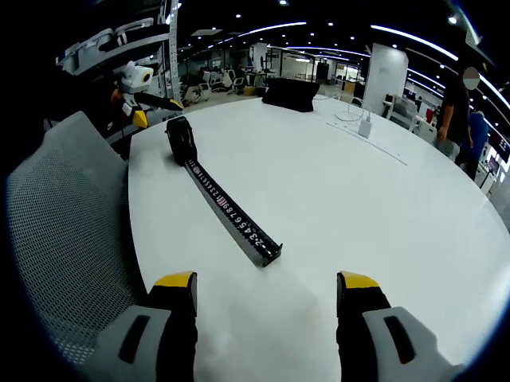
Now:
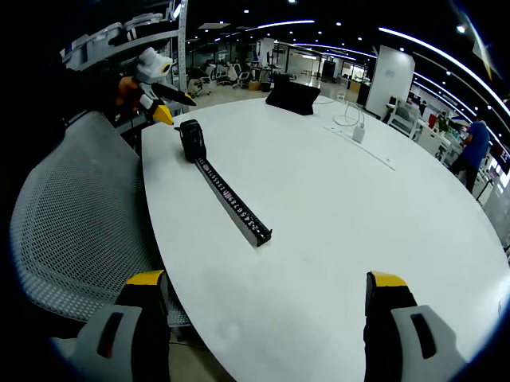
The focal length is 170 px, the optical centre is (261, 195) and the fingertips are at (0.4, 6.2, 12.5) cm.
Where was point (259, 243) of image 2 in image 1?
[265, 262]
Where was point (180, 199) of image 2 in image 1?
[166, 207]
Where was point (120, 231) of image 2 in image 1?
[102, 249]
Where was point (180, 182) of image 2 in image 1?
[168, 187]
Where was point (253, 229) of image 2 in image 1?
[256, 244]
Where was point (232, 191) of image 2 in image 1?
[227, 196]
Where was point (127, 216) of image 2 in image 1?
[111, 231]
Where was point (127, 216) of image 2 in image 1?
[111, 230]
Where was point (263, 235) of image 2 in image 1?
[270, 252]
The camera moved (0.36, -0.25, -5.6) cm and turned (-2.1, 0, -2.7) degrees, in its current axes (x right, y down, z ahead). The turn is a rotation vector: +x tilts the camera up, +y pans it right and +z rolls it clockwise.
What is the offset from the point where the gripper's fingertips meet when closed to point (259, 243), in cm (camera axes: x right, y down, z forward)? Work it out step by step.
Same point in image 1: (265, 262)
Lens distortion: too large to triangulate
Depth by eye ≈ 22.0 cm
Right of the camera = (x - centre x) * depth / focal length = (259 - 261) * 22.0 / 170 = -0.3 cm
Down from the camera = (y - centre y) * depth / focal length = (243 - 195) * 22.0 / 170 = 6.2 cm
Offset = (right, down, depth) - fingertips = (-0.3, 6.2, 22.0) - (0.4, 6.2, 12.5) = (-0.7, 0.0, 9.5) cm
Between the fingers? no
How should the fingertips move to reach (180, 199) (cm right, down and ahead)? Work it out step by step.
Same point in image 1: (166, 207)
Lens distortion: too large to triangulate
Depth by eye ≈ 27.8 cm
Right of the camera ≈ -14.4 cm
Down from the camera ≈ 0.7 cm
Offset = (right, down, depth) - fingertips = (-14.4, 0.7, 27.8) - (0.4, 6.2, 12.5) = (-14.8, -5.5, 15.3) cm
Between the fingers? no
